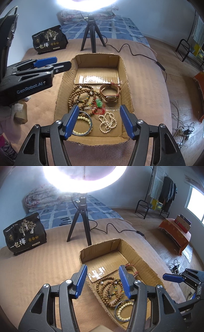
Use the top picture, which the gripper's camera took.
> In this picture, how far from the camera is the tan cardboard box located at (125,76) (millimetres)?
219mm
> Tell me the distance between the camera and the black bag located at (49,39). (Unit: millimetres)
356mm
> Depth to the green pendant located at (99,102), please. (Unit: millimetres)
222mm
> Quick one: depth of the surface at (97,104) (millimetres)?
221mm
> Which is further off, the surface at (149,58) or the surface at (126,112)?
the surface at (149,58)
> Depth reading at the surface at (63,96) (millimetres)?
203mm
